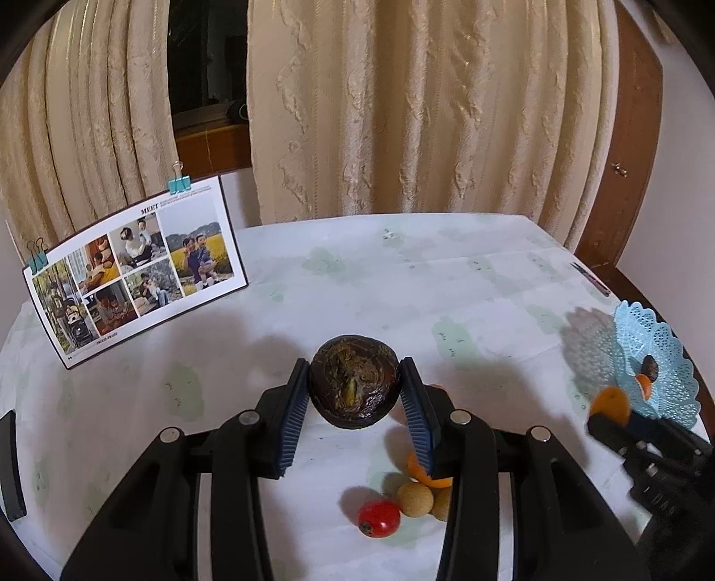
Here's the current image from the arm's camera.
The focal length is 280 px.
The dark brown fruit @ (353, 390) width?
1.4 in
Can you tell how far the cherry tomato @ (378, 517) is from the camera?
5.1 in
